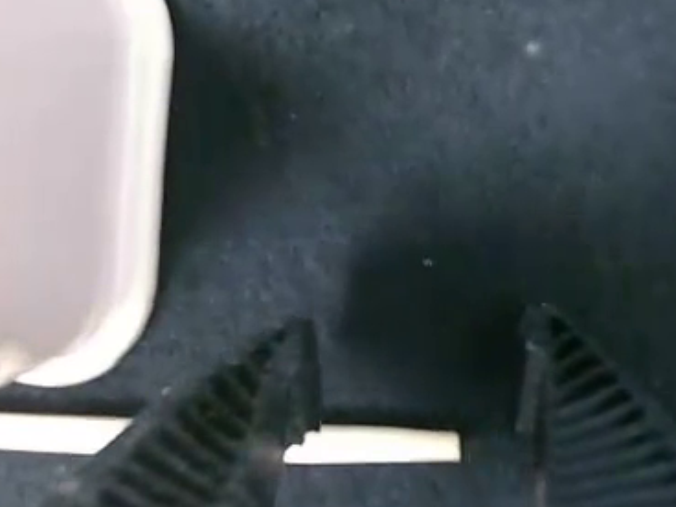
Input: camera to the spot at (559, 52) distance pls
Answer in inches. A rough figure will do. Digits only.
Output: 5
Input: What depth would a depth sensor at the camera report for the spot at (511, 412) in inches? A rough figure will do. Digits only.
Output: 5
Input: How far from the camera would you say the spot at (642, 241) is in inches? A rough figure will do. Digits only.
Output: 5
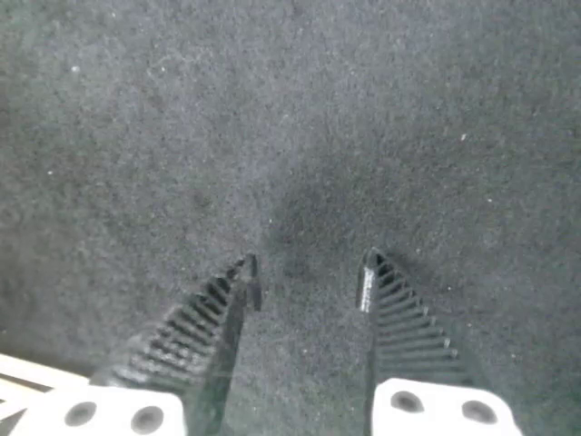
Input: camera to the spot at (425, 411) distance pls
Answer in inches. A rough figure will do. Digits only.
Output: 3
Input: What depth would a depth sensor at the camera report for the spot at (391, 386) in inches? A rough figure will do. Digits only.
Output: 3
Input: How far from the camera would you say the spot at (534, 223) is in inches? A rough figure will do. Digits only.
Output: 5
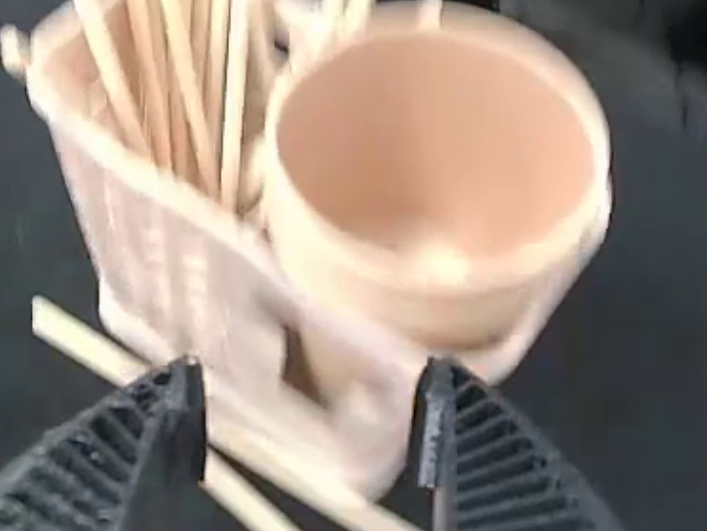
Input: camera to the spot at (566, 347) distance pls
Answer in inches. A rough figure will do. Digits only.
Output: 15
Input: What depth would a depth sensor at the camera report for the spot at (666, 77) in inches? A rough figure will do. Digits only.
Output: 50
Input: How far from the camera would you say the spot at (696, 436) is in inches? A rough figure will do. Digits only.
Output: 14
